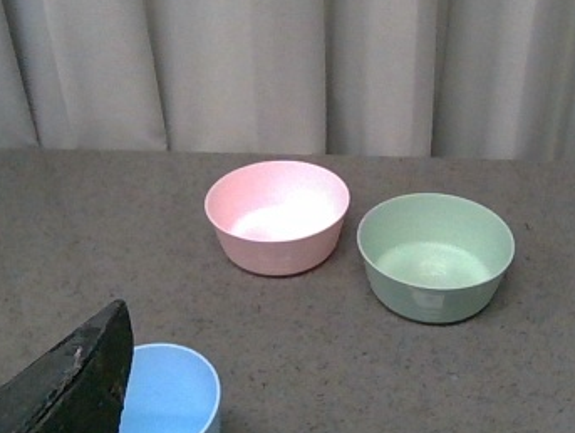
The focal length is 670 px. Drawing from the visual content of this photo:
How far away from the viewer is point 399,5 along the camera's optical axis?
618mm

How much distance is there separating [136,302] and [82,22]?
29.3 centimetres

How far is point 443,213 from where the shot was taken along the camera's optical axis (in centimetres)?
55.6

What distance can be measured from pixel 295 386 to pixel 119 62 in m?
0.39

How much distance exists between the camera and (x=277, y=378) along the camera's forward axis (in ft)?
1.52

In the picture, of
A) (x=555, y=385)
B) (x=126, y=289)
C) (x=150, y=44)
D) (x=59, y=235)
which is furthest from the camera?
(x=150, y=44)

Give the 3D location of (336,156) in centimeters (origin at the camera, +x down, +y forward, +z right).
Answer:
(-6.4, 71.0, 5.2)

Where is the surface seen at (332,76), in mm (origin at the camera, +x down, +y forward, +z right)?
(-147, 693, 48)

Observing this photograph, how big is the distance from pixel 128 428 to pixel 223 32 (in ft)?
1.29

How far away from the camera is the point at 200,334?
501 millimetres

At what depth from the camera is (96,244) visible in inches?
23.64

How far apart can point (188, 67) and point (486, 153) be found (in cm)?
33.5

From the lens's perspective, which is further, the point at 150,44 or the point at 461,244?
the point at 150,44

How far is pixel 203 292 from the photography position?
21.25 inches

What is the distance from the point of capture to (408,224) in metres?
0.56

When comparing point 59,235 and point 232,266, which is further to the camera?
point 59,235

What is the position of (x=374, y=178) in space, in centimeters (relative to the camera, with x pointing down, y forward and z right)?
(-3.8, 67.0, 8.8)

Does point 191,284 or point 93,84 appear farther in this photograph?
point 93,84

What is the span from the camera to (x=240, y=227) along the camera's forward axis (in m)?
0.60

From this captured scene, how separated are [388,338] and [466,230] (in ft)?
0.40

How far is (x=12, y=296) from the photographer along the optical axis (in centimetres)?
55.1

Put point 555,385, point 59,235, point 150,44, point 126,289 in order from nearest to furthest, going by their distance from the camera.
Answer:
point 555,385, point 126,289, point 59,235, point 150,44

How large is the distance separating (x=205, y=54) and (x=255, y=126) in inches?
3.60
